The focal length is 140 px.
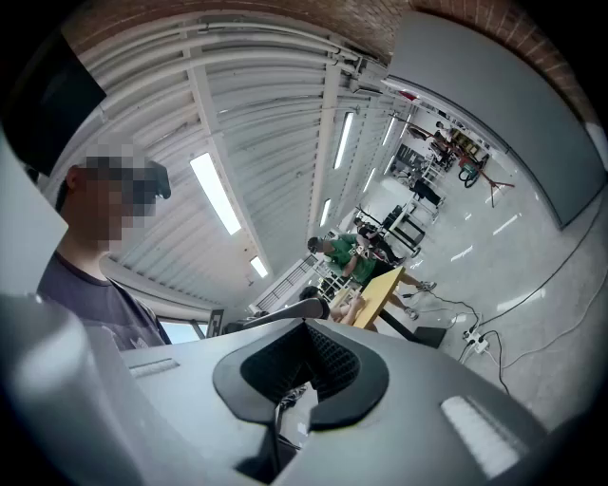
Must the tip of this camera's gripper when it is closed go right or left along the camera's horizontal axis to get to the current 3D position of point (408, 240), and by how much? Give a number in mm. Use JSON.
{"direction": "right", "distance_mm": 2653}

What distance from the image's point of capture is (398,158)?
438.0cm

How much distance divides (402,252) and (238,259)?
4.182m

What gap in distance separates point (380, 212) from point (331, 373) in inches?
196.38

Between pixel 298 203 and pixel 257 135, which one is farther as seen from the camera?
pixel 298 203

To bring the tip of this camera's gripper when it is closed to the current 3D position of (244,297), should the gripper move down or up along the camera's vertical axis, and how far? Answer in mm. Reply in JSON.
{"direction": "down", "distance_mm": 1665}

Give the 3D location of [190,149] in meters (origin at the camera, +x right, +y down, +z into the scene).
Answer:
(-1.252, -1.075, 1.121)

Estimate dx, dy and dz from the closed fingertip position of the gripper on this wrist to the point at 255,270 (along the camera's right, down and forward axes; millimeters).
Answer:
(-1494, 597, 3979)

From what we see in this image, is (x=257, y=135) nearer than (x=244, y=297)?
Yes

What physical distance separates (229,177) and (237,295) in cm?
387.7

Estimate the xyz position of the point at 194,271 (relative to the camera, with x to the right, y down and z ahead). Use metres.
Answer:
(-2.183, 0.447, 2.378)

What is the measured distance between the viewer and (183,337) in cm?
239.1

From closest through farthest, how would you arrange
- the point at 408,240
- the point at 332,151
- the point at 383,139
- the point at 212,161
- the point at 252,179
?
the point at 212,161 < the point at 252,179 < the point at 332,151 < the point at 408,240 < the point at 383,139

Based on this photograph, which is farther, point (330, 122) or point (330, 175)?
point (330, 175)

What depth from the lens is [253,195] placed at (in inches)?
91.67

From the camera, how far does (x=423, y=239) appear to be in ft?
9.348

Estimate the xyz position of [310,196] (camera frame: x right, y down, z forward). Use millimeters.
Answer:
(120, -1409, 3728)

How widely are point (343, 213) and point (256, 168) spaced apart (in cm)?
349.3

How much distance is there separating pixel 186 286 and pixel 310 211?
3675mm

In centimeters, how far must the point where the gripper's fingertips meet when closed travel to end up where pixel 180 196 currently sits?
216.7

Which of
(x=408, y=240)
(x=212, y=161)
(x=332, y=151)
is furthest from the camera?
(x=408, y=240)

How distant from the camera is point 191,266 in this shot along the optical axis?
2.256m

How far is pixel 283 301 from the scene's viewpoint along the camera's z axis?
4.545 meters

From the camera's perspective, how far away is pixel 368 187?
4717 mm

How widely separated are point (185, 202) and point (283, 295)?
12.683 feet

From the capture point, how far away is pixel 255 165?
1949 millimetres

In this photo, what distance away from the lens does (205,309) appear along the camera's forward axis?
3.106 m
